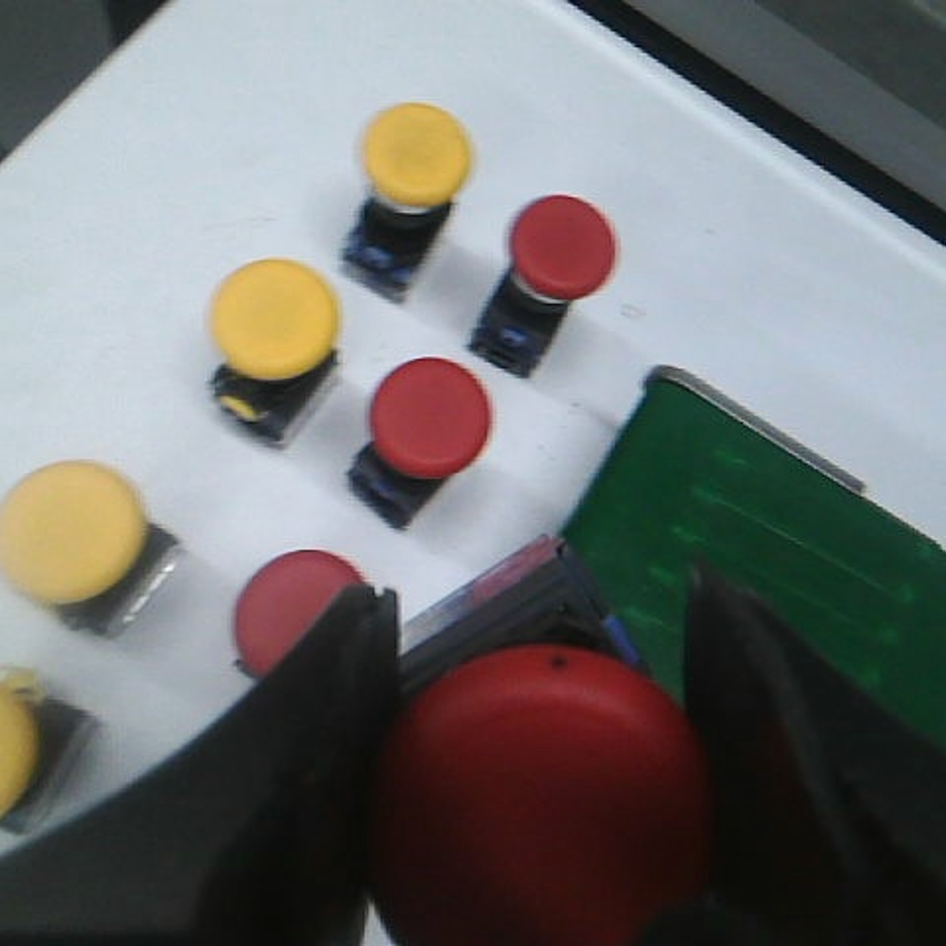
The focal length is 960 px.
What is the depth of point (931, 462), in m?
0.414
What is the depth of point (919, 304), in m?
0.439
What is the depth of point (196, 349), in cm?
36.1
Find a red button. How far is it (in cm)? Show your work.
Position in the image: (544, 797)
Edges: (379, 795), (706, 795)
Span in pixels = 706 - 379 = 327 px
True span ≈ 3.6 cm
Distance from the camera = focal length · true span / span in pixels = 960 · 3.6 / 327 = 10.6 cm
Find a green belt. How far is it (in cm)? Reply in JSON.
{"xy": [852, 613], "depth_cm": 31.0}
